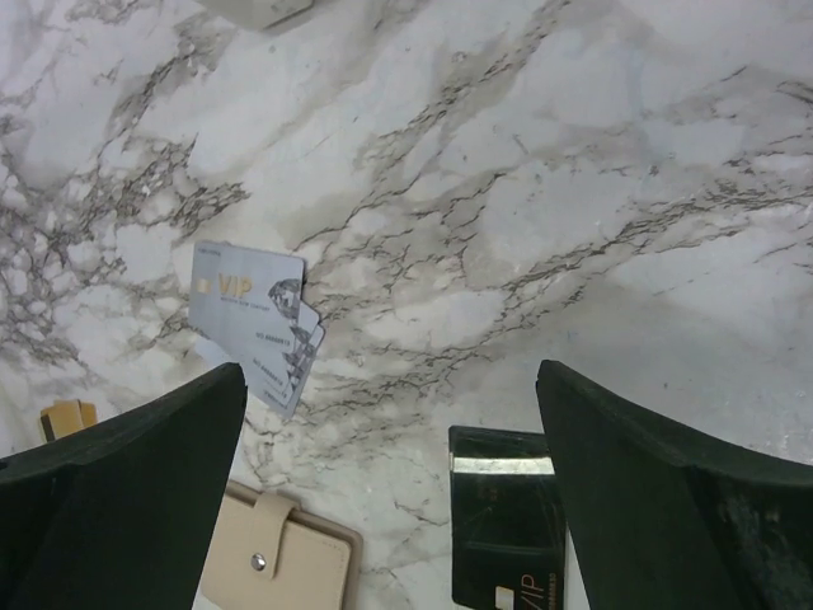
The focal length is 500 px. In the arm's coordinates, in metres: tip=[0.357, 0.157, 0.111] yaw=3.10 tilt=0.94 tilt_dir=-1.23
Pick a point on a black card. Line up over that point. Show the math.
Black card: at (506, 505)
Going straight down, the gripper lands at: (490, 345)
Error right in the picture ≈ 0.007 m
Error up in the picture ≈ -0.074 m
Picture right, in the arm's axes = (cos(yaw), sin(yaw)) = (cos(3.10), sin(3.10)) = (-0.999, 0.042)
Picture up, in the arm's axes = (-sin(yaw), cos(yaw)) = (-0.042, -0.999)
Move = error right × picture right + error up × picture up = 0.007 × (-0.999, 0.042) + (-0.074) × (-0.042, -0.999) = (-0.004, 0.074) m
New position = tip + move = (0.357, 0.157) + (-0.004, 0.074) = (0.353, 0.231) m
Length of the move = √((-0.004)² + 0.074²) = 0.074 m
Lined up already (within 0.02 m)? 0.074 ≥ 0.02, so no
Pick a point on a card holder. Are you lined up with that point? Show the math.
Card holder: at (277, 555)
Going straight down, the gripper lands at: (490, 345)
Error right in the picture ≈ -0.121 m
Error up in the picture ≈ -0.121 m
Picture right, in the arm's axes = (cos(yaw), sin(yaw)) = (cos(3.10), sin(3.10)) = (-0.999, 0.042)
Picture up, in the arm's axes = (-sin(yaw), cos(yaw)) = (-0.042, -0.999)
Move = error right × picture right + error up × picture up = -0.121 × (-0.999, 0.042) + (-0.121) × (-0.042, -0.999) = (0.126, 0.116) m
New position = tip + move = (0.357, 0.157) + (0.126, 0.116) = (0.483, 0.273) m
Length of the move = √(0.126² + 0.116²) = 0.171 m
Lined up (within 0.02 m)? 0.171 ≥ 0.02, so no
